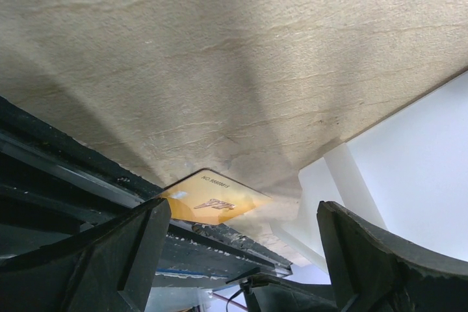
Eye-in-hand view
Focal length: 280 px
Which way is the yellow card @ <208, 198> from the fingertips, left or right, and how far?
2.4 cm left
